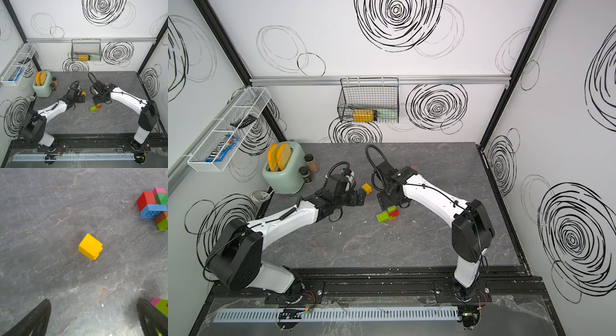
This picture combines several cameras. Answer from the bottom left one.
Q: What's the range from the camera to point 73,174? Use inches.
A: 11
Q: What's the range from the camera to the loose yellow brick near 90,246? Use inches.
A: 7
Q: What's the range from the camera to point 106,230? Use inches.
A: 9
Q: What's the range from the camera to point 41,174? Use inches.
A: 10
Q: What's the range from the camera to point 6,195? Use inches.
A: 9
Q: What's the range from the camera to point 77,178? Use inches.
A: 11
